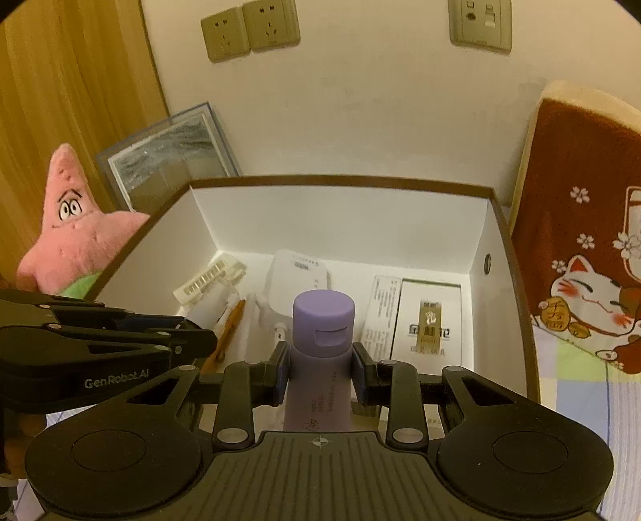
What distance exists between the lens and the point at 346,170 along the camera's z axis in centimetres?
47.4

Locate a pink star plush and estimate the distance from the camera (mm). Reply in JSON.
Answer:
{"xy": [76, 237], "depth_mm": 274}

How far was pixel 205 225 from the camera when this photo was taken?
0.37 meters

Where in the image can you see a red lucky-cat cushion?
(581, 240)

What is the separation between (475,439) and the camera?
0.05m

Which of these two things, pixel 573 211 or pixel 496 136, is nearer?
pixel 573 211

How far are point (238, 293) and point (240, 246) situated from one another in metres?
0.07

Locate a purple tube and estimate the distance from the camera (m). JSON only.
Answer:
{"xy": [320, 360], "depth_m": 0.119}

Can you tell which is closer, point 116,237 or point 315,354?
point 315,354

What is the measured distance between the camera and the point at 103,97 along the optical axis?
0.33m

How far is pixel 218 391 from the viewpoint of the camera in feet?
0.27

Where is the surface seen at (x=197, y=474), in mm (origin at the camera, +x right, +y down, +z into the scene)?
(-23, 37, 44)

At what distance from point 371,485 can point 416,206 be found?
0.866 ft

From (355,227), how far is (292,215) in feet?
0.23

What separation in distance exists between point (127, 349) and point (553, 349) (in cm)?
35.0

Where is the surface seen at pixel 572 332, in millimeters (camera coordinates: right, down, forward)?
(257, 57, 221)

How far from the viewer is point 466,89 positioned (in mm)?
310

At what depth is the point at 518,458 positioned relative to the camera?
0.04m

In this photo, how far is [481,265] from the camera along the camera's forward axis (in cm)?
26.6

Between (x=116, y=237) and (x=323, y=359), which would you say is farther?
(x=116, y=237)
